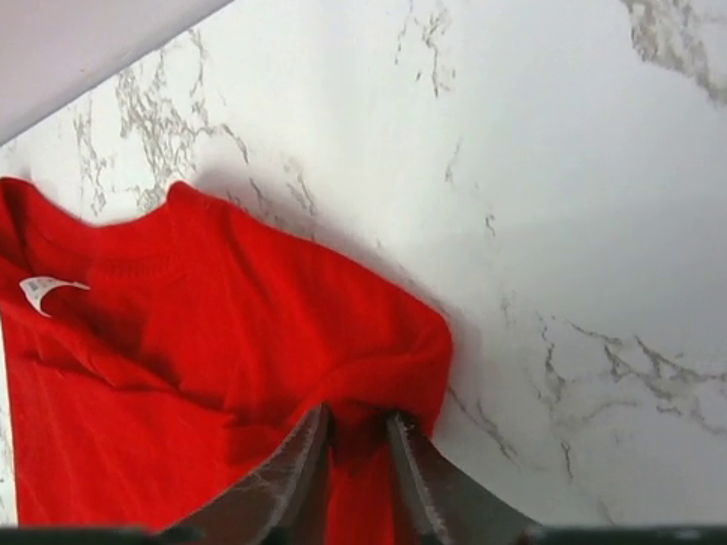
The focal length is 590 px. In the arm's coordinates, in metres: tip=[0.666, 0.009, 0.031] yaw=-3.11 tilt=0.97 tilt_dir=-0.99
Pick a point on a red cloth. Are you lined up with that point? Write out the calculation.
Red cloth: at (159, 382)
Going straight down, the gripper lands at: (357, 421)
Error right in the image ≈ -0.097 m
Error up in the image ≈ 0.001 m
Image right, in the arm's axes = (cos(yaw), sin(yaw)) = (cos(-3.11), sin(-3.11)) = (-1.000, -0.032)
Image up, in the arm's axes = (-sin(yaw), cos(yaw)) = (0.032, -1.000)
Move = error right * image right + error up * image up = -0.097 * (-1.000, -0.032) + 0.001 * (0.032, -1.000) = (0.097, 0.002) m
Target = tip + move = (0.666, 0.009) + (0.097, 0.002) = (0.763, 0.011) m
Length of the move = sqrt(0.097^2 + 0.002^2) = 0.097 m
Lined up (within 0.02 m)? 0.097 >= 0.02, so no
